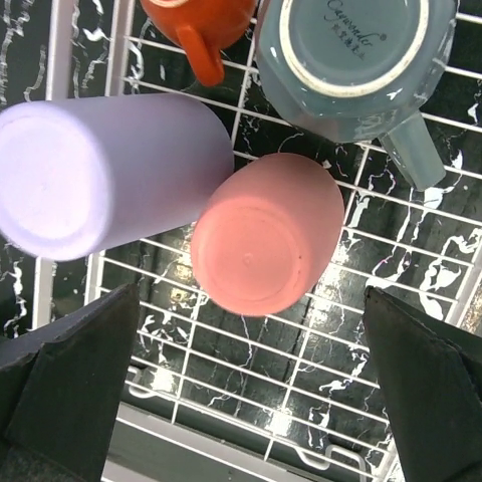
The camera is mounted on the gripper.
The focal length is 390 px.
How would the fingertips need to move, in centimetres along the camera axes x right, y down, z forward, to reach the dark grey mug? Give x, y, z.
[3.6, -8.1, -2.0]
